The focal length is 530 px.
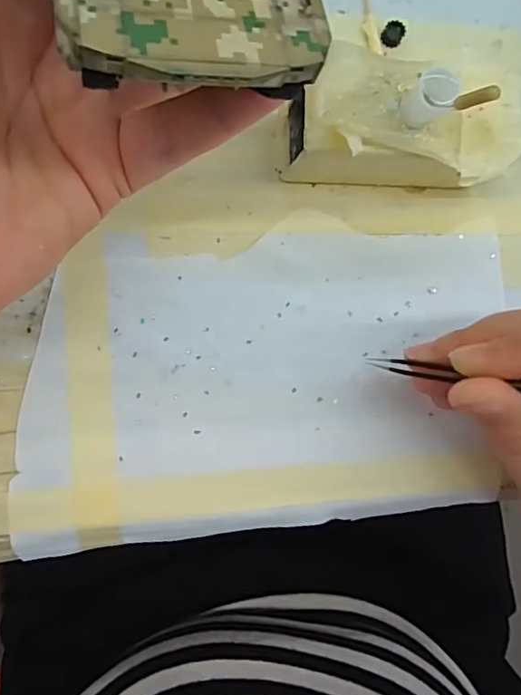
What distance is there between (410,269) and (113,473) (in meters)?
0.137

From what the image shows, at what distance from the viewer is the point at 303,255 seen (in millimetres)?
203

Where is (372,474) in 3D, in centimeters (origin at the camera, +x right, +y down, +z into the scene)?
(4.3, 4.8, 20.7)

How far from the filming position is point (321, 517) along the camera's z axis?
20.6 cm

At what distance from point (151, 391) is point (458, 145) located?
13.9cm

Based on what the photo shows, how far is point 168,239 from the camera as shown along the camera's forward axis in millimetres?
196

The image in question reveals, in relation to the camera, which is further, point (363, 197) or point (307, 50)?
point (363, 197)

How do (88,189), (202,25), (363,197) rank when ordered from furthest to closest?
1. (363,197)
2. (88,189)
3. (202,25)

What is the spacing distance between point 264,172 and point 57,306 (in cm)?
9.3

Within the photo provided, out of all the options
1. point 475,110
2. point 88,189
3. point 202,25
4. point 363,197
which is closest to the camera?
point 202,25

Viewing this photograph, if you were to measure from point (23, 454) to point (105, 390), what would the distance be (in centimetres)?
3.5

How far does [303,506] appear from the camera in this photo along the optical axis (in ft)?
0.667

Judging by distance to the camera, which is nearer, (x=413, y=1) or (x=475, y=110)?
(x=475, y=110)

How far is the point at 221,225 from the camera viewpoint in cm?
19.9

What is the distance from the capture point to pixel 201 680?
26.4 centimetres

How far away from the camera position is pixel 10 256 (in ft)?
0.422

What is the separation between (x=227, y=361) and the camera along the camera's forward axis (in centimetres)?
19.8

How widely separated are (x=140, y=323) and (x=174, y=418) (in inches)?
1.44

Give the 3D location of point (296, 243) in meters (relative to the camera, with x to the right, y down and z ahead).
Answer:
(0.014, -0.040, 0.203)

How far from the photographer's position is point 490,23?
22.2 cm

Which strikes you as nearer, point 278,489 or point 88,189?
point 88,189

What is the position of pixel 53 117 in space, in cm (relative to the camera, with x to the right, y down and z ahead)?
(-5.6, -6.2, 13.7)

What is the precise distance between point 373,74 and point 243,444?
0.138 metres
